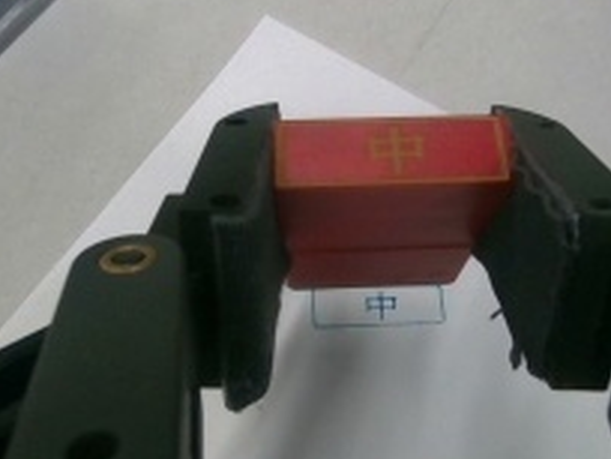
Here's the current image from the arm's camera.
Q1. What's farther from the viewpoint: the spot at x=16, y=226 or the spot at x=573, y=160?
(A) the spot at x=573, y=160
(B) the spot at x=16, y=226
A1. (B) the spot at x=16, y=226

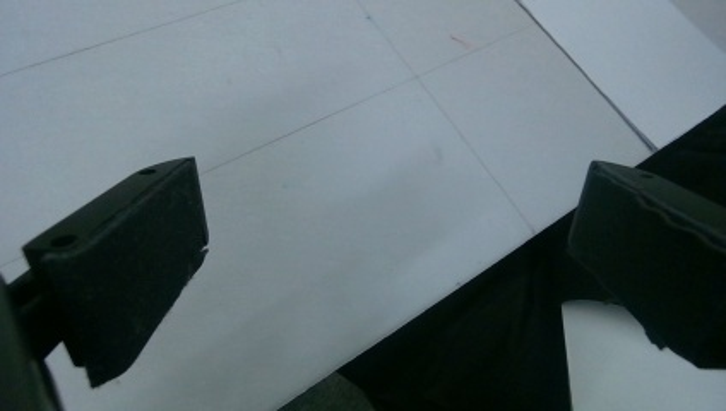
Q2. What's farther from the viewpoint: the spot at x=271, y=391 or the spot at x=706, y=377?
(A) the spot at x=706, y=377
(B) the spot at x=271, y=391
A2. (A) the spot at x=706, y=377

